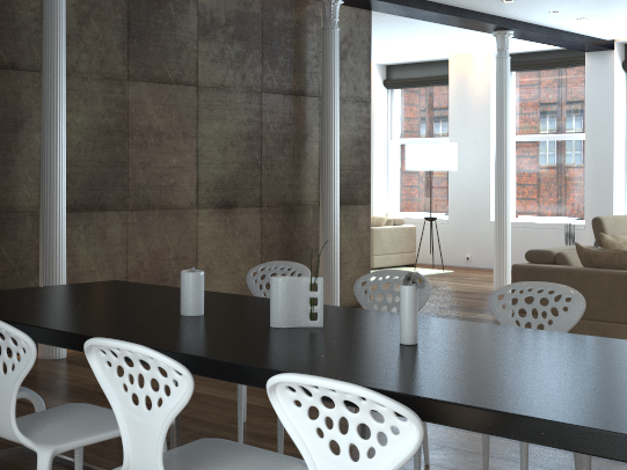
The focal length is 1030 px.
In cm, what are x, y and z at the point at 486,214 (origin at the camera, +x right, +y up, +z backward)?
(239, 29, -1435)

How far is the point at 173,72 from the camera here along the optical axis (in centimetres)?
815

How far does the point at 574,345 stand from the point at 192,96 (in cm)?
553

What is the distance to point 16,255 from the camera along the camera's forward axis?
7.16m

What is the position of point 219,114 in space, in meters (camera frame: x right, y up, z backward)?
(-0.79, 1.02, -8.54)

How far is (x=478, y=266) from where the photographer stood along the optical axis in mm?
14485

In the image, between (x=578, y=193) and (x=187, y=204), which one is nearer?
(x=187, y=204)

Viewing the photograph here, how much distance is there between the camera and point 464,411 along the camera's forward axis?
7.98ft

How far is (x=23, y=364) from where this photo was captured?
313cm

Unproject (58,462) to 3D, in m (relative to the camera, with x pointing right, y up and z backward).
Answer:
(-1.12, -1.00, -4.54)

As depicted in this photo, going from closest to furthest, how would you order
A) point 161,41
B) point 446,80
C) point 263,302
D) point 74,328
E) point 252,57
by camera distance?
point 74,328 < point 263,302 < point 161,41 < point 252,57 < point 446,80

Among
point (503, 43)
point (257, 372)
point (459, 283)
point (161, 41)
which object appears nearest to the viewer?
point (257, 372)

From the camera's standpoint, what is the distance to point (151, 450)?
274 cm

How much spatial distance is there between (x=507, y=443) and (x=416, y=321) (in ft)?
6.31

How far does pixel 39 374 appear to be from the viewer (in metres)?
6.52

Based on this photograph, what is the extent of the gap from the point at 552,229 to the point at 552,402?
11.5 meters

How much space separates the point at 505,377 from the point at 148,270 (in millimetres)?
5596

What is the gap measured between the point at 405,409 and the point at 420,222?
42.9 feet

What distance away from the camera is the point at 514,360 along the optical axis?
9.91 feet

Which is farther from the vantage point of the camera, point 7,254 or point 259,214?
point 259,214

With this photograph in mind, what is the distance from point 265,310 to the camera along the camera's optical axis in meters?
4.07

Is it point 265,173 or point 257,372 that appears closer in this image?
point 257,372

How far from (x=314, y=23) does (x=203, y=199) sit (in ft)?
6.94
